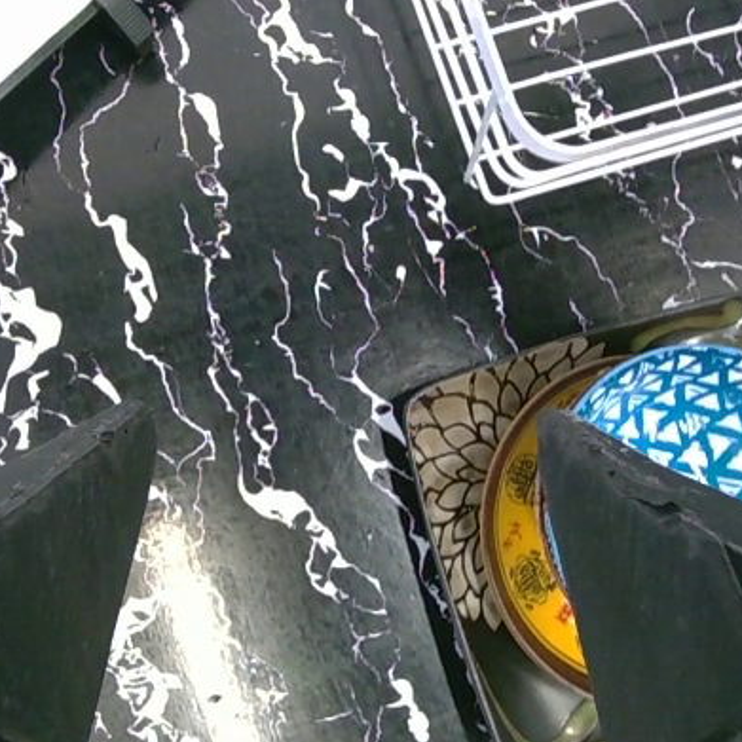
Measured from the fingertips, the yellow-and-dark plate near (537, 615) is 21.2 centimeters away.
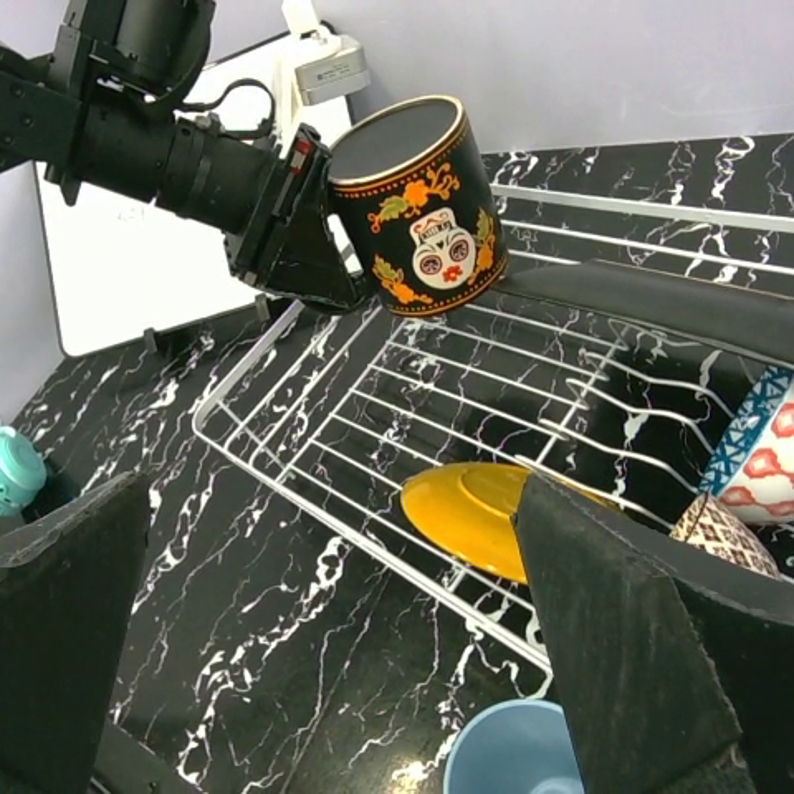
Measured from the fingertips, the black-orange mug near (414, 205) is 28.8 centimeters away.
